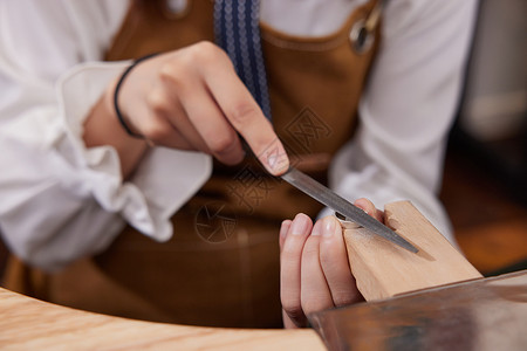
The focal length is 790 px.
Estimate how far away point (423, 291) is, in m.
0.402
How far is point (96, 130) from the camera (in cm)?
60.7
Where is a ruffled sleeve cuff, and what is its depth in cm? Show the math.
Pixel: (104, 167)
Edges: (57, 85), (170, 235)
Size in pixels = √((170 - 57)² + (235 - 85)²) = 188 px
Physical size ≈ 14.1 cm
Depth = focal length · physical size / size in pixels = 790 · 14.1 / 188 = 59.2 cm
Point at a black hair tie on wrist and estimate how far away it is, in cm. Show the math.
Pixel: (117, 93)
Edges: (123, 128), (134, 61)
Size in pixels = √((134 - 123)² + (128 - 61)²) = 68 px
Physical size ≈ 4.9 cm
Depth = focal length · physical size / size in pixels = 790 · 4.9 / 68 = 56.9 cm
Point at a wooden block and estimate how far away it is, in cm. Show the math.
Pixel: (399, 262)
Edges: (348, 253), (480, 274)
Size in pixels = √((480 - 348)² + (274 - 253)²) = 134 px
Physical size ≈ 7.1 cm
Depth = focal length · physical size / size in pixels = 790 · 7.1 / 134 = 41.9 cm
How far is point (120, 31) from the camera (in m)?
0.666
